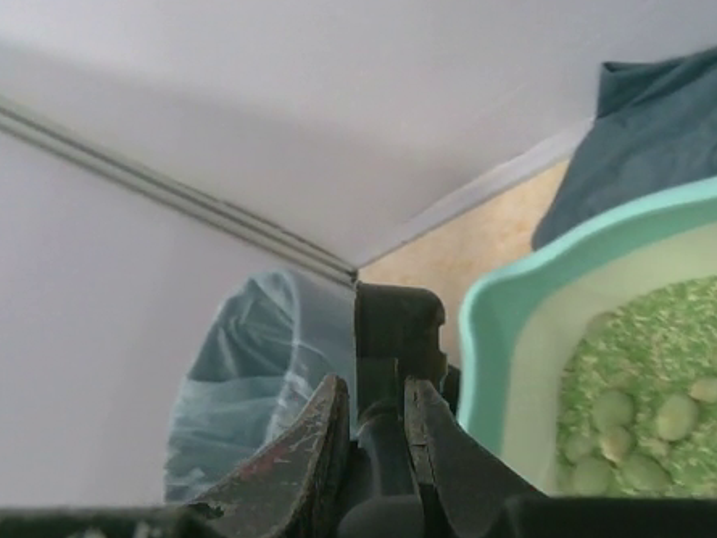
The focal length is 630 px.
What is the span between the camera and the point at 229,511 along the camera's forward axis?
0.074 metres

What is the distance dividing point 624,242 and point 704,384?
12.0 cm

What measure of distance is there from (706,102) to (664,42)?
0.287 ft

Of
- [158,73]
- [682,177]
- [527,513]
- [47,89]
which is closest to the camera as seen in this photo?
[527,513]

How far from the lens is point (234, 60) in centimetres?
72.4

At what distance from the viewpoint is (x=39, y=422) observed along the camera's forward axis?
2.486ft

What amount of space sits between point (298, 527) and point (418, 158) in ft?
2.561

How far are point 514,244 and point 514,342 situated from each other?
0.757 feet

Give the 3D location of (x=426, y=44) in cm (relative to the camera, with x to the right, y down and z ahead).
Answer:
(7.1, -23.2, 66.3)

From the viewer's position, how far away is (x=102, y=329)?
2.733ft

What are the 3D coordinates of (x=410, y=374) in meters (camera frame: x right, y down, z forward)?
(0.015, 0.030, 0.175)

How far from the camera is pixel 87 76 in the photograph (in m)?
0.785

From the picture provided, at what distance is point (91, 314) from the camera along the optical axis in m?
0.831

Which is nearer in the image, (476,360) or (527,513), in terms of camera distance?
(527,513)

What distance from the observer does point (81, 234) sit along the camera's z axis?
85.8cm

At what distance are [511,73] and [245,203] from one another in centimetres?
46.2

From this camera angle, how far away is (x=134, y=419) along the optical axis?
821 mm

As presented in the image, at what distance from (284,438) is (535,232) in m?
0.609

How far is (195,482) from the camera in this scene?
0.575m

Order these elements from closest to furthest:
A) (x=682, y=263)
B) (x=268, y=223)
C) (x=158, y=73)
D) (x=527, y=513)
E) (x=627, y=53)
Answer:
(x=527, y=513), (x=682, y=263), (x=627, y=53), (x=158, y=73), (x=268, y=223)

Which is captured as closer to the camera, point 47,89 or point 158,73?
point 158,73

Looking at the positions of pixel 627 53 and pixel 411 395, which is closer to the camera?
pixel 411 395

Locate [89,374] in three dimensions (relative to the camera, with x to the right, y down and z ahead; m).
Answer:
(-0.337, 0.133, 0.807)
